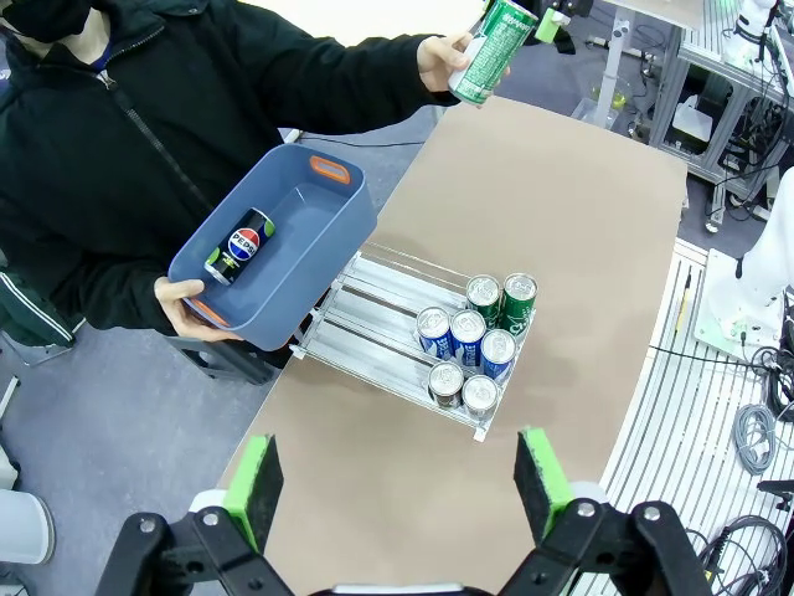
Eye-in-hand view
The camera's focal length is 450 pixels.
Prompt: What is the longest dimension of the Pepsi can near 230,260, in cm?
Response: about 11.8 cm

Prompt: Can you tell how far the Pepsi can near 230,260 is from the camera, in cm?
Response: about 61.5 cm

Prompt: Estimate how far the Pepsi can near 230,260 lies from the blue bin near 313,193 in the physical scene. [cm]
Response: about 17.7 cm

